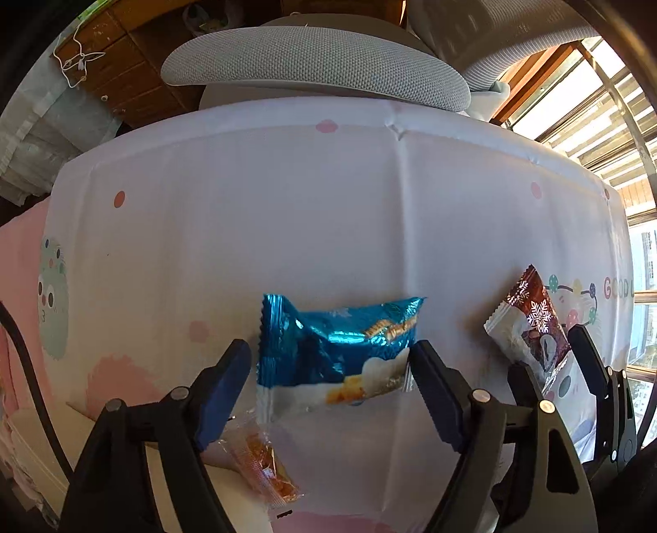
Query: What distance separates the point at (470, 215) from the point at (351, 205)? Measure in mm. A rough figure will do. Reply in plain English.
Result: Straight-line distance, the point at (470, 215) to the point at (351, 205): 69 mm.
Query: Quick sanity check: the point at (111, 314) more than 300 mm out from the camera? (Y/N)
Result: N
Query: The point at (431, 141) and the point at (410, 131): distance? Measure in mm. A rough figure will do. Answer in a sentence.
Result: The actual distance between the point at (431, 141) and the point at (410, 131) is close to 14 mm.
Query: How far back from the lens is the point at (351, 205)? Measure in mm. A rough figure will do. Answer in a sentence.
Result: The camera sees the point at (351, 205) at a depth of 124 mm.
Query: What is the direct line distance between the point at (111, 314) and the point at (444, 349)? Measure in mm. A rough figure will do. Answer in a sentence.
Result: The Euclidean distance from the point at (111, 314) to the point at (444, 349) measures 207 mm.
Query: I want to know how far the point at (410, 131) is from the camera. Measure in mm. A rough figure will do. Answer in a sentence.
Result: Measured from the camera, the point at (410, 131) is 126 mm away.
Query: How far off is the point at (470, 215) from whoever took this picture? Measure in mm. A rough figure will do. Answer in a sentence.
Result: The z-distance from the camera to the point at (470, 215) is 123 mm.
